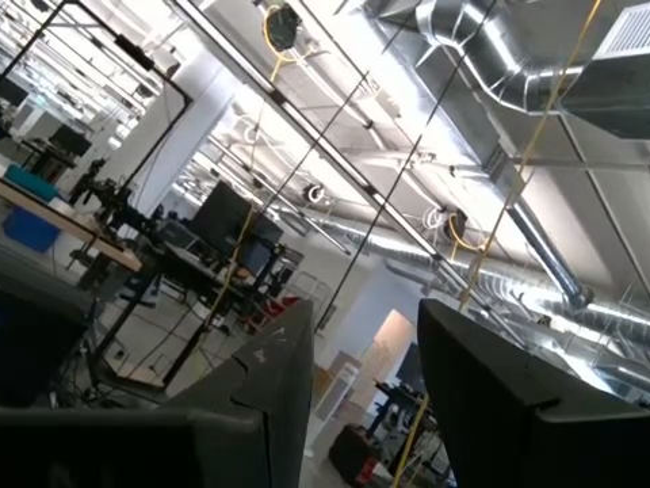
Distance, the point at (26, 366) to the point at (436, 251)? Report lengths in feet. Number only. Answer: 13.2
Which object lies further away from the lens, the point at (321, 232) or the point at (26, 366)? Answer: point at (321, 232)
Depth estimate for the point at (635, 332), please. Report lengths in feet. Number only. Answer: 13.1
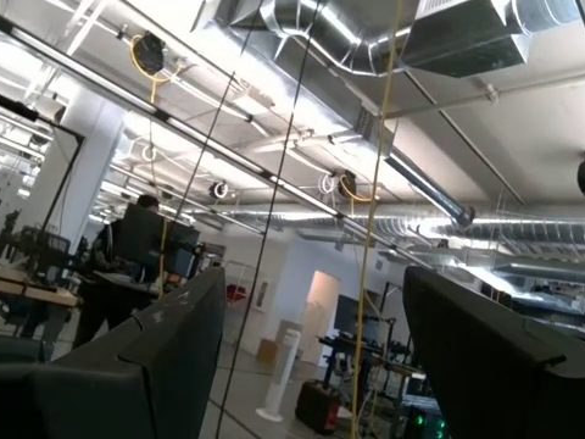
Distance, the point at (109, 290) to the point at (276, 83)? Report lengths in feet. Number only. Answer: 6.1
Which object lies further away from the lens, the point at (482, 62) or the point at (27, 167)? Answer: point at (27, 167)
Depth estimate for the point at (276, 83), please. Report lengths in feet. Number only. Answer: 9.4
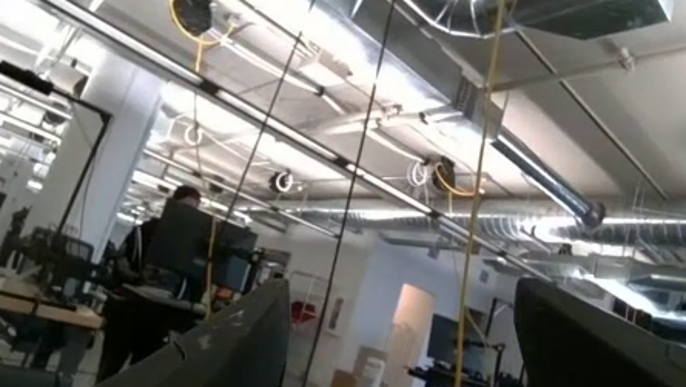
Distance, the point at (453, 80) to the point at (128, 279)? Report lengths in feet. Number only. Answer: 7.6
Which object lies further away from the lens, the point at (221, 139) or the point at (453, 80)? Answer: point at (221, 139)
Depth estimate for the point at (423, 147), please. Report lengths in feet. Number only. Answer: 17.4
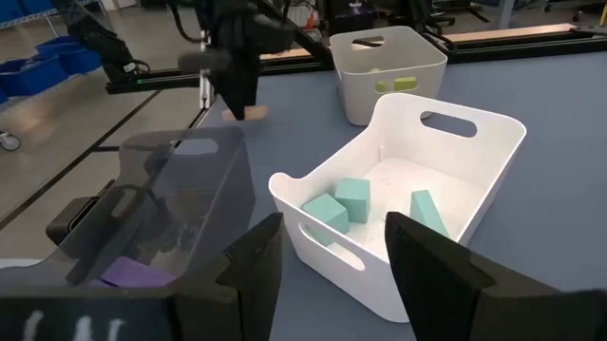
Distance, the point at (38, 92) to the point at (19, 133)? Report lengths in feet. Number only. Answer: 1.2
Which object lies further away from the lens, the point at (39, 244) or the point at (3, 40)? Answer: point at (3, 40)
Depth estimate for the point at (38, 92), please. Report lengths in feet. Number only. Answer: 8.3
